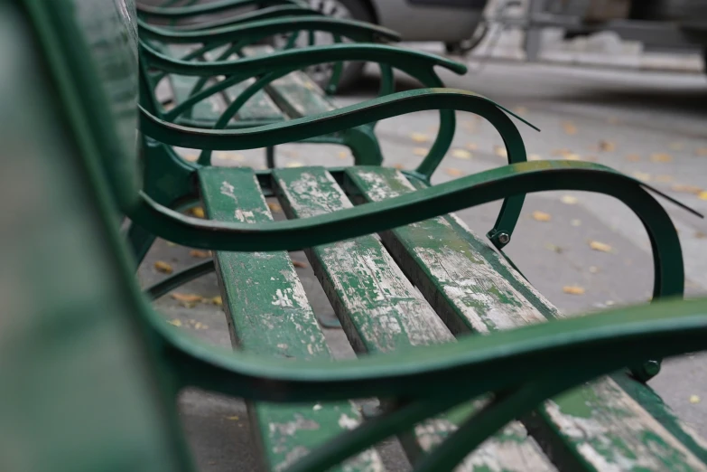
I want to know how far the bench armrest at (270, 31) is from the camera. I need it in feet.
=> 7.4
